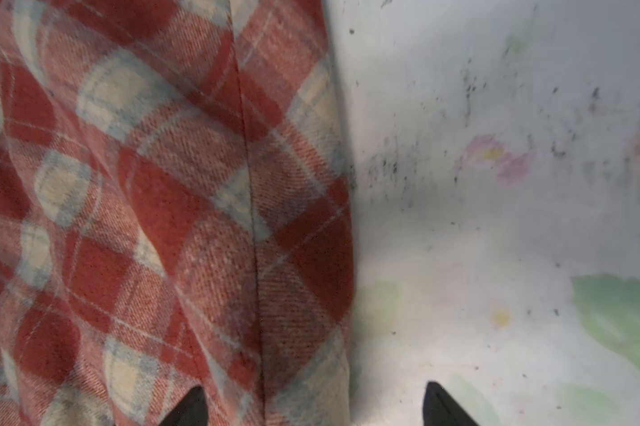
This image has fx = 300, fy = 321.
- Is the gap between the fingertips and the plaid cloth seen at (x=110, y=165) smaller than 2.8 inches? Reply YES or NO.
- NO
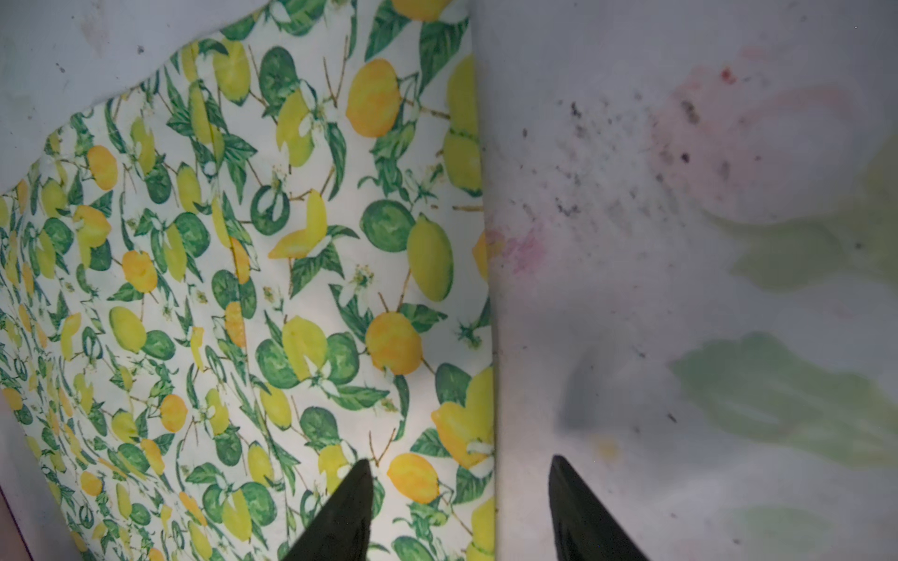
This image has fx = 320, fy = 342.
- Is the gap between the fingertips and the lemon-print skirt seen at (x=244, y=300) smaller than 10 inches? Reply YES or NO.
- YES
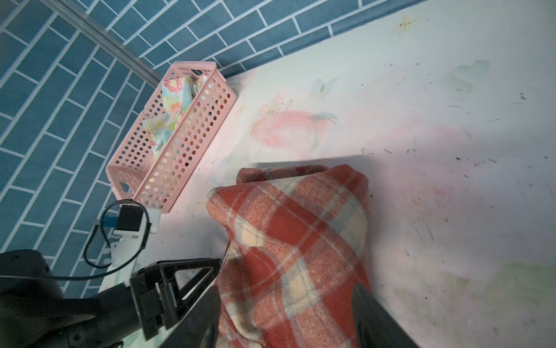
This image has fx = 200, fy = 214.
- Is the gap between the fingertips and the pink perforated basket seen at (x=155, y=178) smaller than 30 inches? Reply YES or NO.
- YES
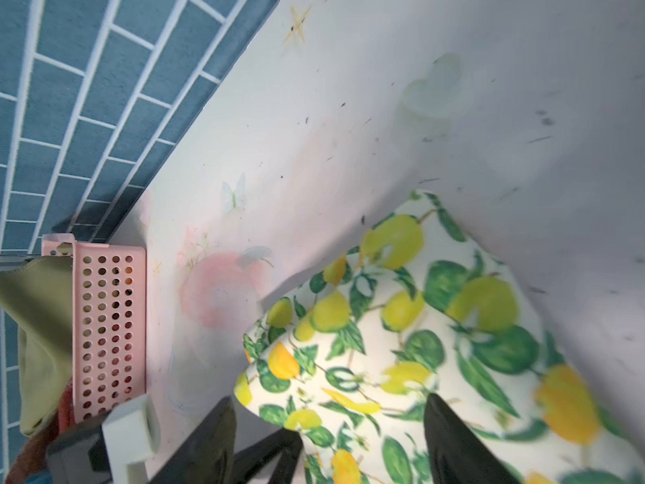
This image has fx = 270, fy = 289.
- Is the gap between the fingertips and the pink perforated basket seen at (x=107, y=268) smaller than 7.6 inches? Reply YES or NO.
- NO
